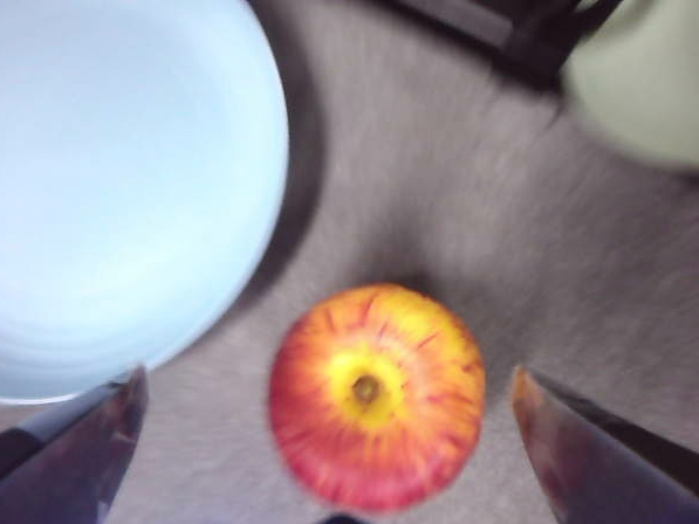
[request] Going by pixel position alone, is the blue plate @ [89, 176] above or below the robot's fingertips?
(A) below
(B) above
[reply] (B) above
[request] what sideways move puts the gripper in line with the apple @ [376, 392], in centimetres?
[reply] 1.2 centimetres to the right
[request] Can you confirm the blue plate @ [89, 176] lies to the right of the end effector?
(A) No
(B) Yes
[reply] (A) No
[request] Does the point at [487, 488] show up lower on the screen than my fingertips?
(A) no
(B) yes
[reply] (B) yes
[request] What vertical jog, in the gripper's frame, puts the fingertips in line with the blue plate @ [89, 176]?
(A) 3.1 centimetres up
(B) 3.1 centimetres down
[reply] (A) 3.1 centimetres up
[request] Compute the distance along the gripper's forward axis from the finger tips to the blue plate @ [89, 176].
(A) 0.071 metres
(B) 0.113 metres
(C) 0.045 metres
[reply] (B) 0.113 metres
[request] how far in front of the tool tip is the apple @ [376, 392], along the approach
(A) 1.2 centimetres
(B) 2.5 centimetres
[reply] (A) 1.2 centimetres
